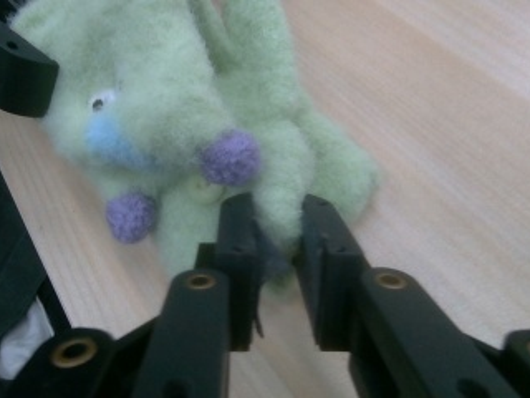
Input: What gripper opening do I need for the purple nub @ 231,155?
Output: 0.6 in
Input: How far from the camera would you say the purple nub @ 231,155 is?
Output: 3.3 in
